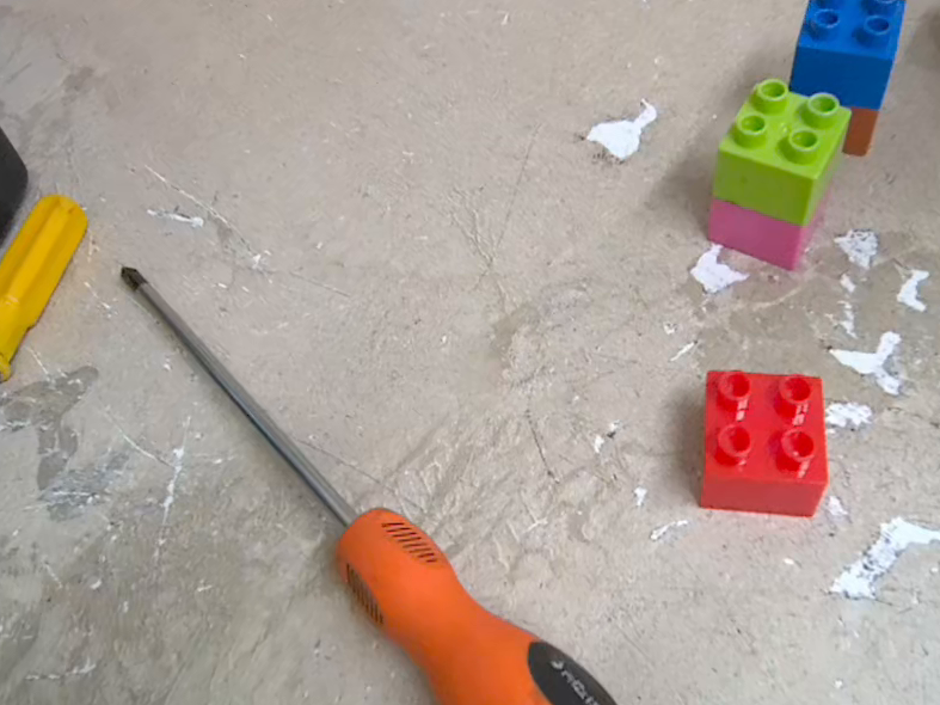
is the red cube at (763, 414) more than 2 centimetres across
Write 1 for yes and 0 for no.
1
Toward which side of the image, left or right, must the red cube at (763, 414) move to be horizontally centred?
left
